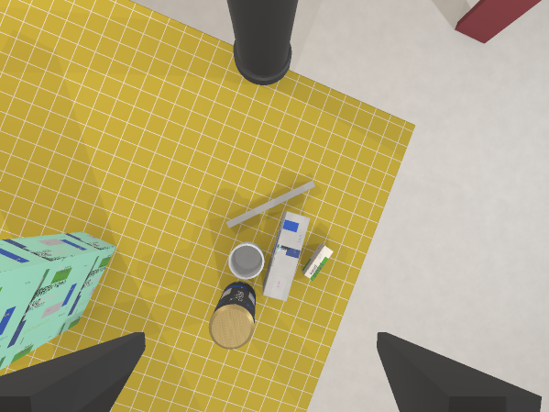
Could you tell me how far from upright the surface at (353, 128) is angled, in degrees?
90
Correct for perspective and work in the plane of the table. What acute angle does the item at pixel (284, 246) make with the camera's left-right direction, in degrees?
74
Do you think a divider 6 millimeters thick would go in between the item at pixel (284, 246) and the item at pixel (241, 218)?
Yes.
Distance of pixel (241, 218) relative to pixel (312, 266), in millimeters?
131
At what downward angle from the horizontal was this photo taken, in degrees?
87
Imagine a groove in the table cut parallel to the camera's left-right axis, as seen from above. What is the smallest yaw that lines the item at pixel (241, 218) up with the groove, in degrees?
26
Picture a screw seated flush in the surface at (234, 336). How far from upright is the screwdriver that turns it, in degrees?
0
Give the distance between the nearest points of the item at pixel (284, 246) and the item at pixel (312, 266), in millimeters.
19
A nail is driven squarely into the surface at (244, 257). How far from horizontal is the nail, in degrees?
90
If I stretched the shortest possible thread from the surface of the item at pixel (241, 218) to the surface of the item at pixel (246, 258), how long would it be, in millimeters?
29
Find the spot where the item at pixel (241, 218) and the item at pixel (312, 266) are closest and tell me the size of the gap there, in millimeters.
87
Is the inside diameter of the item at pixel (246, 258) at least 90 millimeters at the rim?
No.
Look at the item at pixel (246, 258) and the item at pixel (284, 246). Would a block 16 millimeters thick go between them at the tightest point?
No.
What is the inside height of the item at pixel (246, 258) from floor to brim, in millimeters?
57
